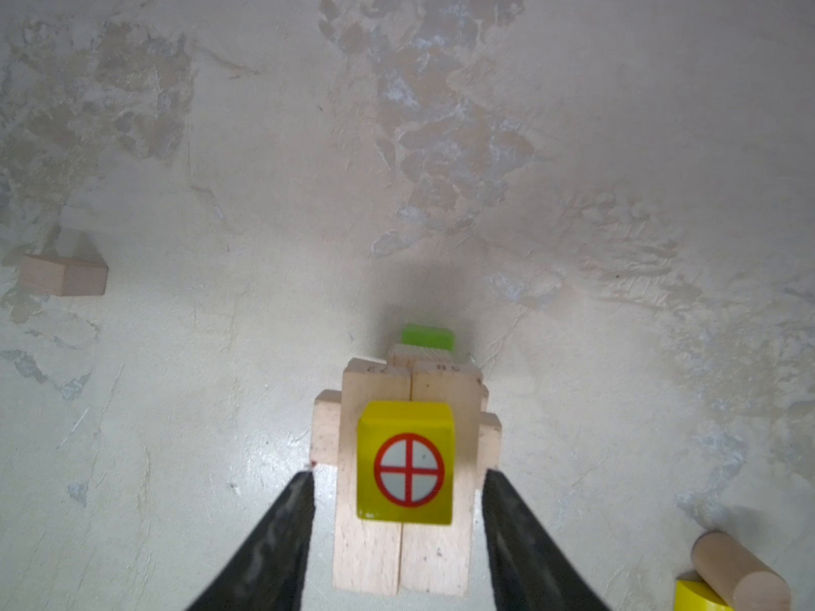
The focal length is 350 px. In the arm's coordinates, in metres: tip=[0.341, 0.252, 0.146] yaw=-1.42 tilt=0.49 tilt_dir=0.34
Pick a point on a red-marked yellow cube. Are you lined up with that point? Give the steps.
Red-marked yellow cube: at (405, 465)
Where the gripper would land: (398, 483)
Offset right in the image ≈ 0.003 m
Offset up in the image ≈ 0.005 m
Image right, in the arm's axes = (cos(yaw), sin(yaw)) = (cos(-1.42), sin(-1.42)) = (0.150, -0.989)
Image up, in the arm's axes = (-sin(yaw), cos(yaw)) = (0.989, 0.150)
Move = offset right * image right + offset up * image up = 0.003 * (0.150, -0.989) + 0.005 * (0.989, 0.150) = (0.005, -0.002) m
Goal = tip + move = (0.341, 0.252) + (0.005, -0.002) = (0.346, 0.250) m
Distance to move = sqrt(0.005^2 + (-0.002)^2) = 0.005 m
Lined up (within 0.02 m)? 0.005 < 0.02, so yes
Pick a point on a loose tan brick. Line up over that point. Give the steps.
Loose tan brick: at (62, 275)
Where the gripper would land: (398, 483)
Offset right in the image ≈ -0.214 m
Offset up in the image ≈ 0.068 m
Image right, in the arm's axes = (cos(yaw), sin(yaw)) = (cos(-1.42), sin(-1.42)) = (0.150, -0.989)
Image up, in the arm's axes = (-sin(yaw), cos(yaw)) = (0.989, 0.150)
Move = offset right * image right + offset up * image up = -0.214 * (0.150, -0.989) + 0.068 * (0.989, 0.150) = (0.035, 0.222) m
Goal = tip + move = (0.341, 0.252) + (0.035, 0.222) = (0.376, 0.474) m
Distance to move = sqrt(0.035^2 + 0.222^2) = 0.225 m
Already lined up (within 0.02 m)? 0.225 >= 0.02, so no
